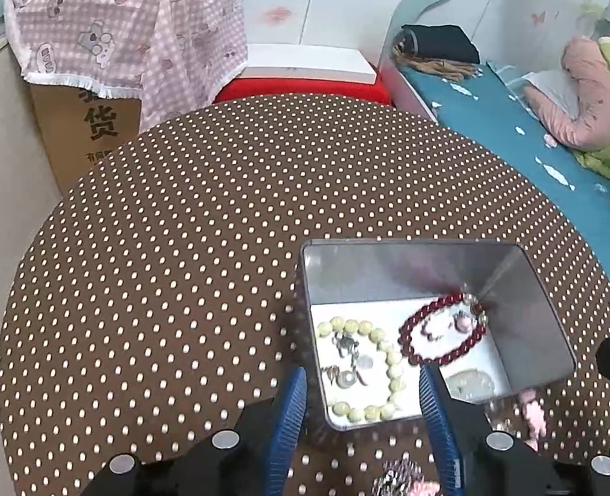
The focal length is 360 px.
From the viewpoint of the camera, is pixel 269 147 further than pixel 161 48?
No

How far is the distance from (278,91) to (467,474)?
1359 millimetres

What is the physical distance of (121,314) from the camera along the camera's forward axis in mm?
220

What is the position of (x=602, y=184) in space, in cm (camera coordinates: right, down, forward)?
(112.1, -28.5, 101.6)

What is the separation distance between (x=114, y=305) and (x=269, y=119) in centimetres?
25.8

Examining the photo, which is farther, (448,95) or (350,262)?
(448,95)

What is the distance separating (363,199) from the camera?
0.31m

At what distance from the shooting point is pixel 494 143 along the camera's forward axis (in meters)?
1.01

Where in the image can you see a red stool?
(300, 90)

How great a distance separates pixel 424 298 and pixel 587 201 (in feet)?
3.58

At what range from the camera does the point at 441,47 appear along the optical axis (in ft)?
4.03

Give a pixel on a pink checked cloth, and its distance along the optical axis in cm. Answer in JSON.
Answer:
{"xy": [132, 29], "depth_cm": 63.0}

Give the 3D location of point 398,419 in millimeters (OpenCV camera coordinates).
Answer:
(36, 69, 129)

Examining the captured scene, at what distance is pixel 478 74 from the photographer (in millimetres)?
1430

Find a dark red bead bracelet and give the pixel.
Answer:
(436, 327)

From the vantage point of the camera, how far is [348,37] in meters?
1.44

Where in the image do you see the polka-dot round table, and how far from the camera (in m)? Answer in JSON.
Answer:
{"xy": [190, 243], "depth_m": 0.264}

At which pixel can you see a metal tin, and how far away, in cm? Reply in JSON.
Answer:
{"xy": [399, 266], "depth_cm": 21.2}

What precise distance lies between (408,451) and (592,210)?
1.15 meters

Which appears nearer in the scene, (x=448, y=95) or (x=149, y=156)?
(x=149, y=156)

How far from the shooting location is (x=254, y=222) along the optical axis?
28.3cm

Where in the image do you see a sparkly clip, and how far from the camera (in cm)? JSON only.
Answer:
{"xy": [401, 484], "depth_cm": 16.3}

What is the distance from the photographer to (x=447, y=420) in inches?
3.15
